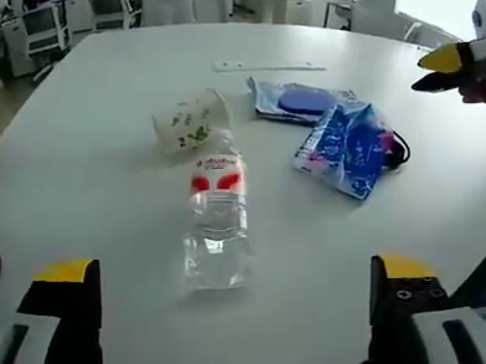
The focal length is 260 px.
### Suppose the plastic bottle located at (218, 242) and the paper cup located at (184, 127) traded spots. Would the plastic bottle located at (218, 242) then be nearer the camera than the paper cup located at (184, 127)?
no

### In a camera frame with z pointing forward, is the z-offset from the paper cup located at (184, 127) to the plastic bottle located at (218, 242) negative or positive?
negative

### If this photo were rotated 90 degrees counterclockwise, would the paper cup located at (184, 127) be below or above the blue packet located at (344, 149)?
below

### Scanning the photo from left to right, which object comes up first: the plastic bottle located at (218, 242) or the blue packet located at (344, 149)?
the plastic bottle

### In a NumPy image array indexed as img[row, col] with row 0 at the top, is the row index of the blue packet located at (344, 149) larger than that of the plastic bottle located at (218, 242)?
no

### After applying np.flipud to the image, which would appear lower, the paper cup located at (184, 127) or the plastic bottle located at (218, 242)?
the paper cup

